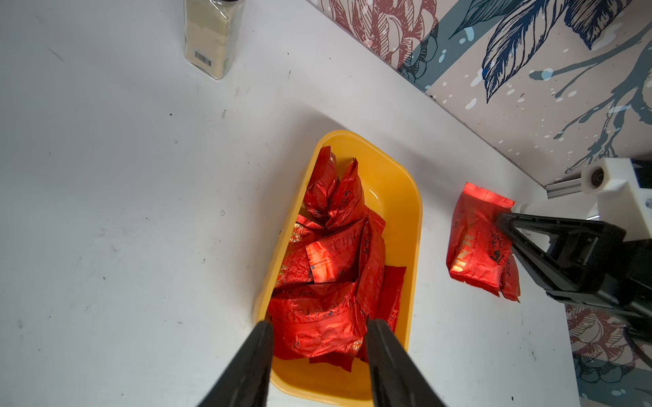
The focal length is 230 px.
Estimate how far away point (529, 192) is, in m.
0.629
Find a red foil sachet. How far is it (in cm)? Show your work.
Location: (478, 245)
Opposite edges: (467, 282), (493, 192)
Size in the image = √((493 − 467)² + (282 − 192)²) = 94 px
Actual size ≈ 9.5 cm
Depth = focal length × actual size / size in the image = 230 × 9.5 / 94 = 23.2 cm
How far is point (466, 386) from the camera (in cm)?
35.5
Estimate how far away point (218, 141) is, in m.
0.257
